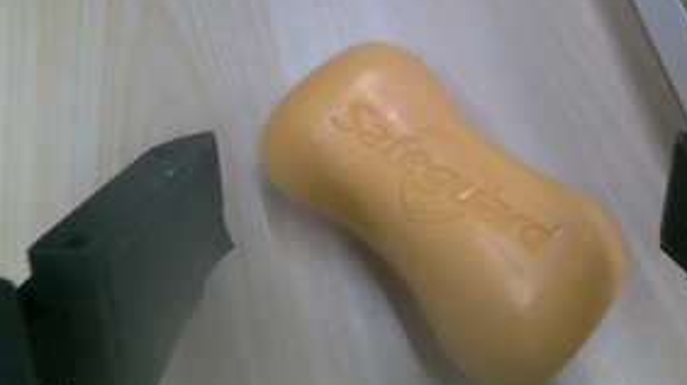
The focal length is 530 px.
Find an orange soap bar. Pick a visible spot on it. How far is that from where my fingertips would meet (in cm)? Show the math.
Where the fingertips would meet: pixel (438, 154), depth ~ 11.2 cm
Orange soap bar: pixel (495, 240), depth ~ 11.4 cm
Ahead = object depth - fingertip depth = 11.4 - 11.2 = 0.2 cm
Right of the fingertips ~ 1.3 cm
Down from the fingertips ~ 1.9 cm
Distance = sqrt(ahead**2 + right**2 + down**2) = sqrt(0.2**2 + 1.3**2 + 1.9**2) = 2.3 cm
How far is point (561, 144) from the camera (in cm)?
16.1
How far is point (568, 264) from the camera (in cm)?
11.3
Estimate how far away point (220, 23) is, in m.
0.17
